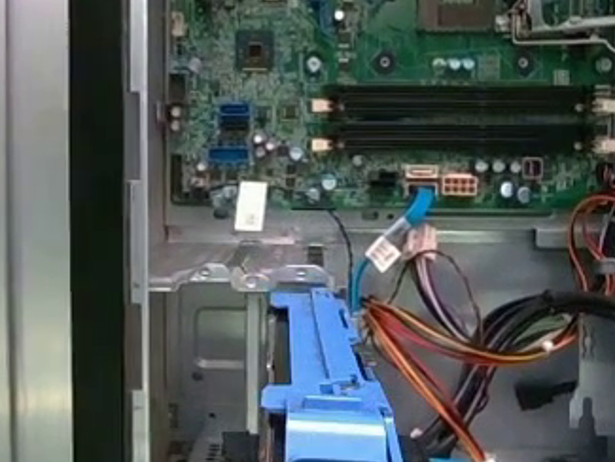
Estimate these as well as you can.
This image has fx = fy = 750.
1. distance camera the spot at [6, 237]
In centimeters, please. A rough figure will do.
44
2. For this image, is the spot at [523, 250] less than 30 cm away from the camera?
No
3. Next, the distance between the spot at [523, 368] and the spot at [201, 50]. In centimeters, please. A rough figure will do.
26
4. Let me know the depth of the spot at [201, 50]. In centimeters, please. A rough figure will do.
41
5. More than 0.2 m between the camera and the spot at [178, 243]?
Yes
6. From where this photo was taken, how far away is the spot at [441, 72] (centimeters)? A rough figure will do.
41
